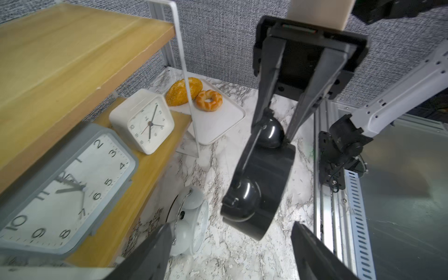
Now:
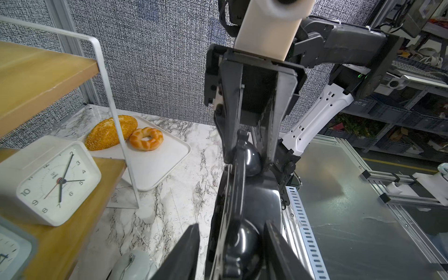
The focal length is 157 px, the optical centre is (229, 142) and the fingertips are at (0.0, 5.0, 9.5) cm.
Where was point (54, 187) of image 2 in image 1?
[146, 127]
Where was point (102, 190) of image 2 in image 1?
[174, 136]
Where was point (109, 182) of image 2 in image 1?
[179, 131]
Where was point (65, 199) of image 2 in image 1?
[152, 137]
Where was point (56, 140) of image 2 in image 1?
[147, 92]
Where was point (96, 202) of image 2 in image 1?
[170, 144]
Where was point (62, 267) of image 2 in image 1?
[150, 182]
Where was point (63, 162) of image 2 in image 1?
[151, 110]
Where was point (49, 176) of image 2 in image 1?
[144, 119]
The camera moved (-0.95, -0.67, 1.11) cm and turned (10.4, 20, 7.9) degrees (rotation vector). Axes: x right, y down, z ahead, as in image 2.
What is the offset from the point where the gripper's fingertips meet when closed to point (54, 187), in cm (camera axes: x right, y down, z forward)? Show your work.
In image 1: (146, 127)
Lens distortion: small, but non-square pixels can throw off triangulation
Depth by eye ≈ 19.5 cm
Right of the camera ≈ -21.9 cm
Down from the camera ≈ 5.2 cm
From the fingertips = (right, down, depth) − fingertips = (-21.9, 5.2, 19.5) − (0.0, 5.0, 9.5) = (-21.9, 0.2, 10.0) cm
Is that point where the fingertips would close? no
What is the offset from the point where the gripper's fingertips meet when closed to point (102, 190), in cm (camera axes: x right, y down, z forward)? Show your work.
In image 1: (174, 136)
Lens distortion: small
With the camera's turn undone = (174, 136) rotated by (-10.4, -20, -7.9) degrees = (101, 181)
Disparity in y = 181 − 190 = -9 px, too small to triangulate
Depth by eye ≈ 25.5 cm
Right of the camera ≈ -20.7 cm
Down from the camera ≈ 7.4 cm
From the fingertips = (right, down, depth) − fingertips = (-20.7, 7.4, 25.5) − (0.0, 5.0, 9.5) = (-20.7, 2.4, 16.0) cm
Is that point where the fingertips would close? no
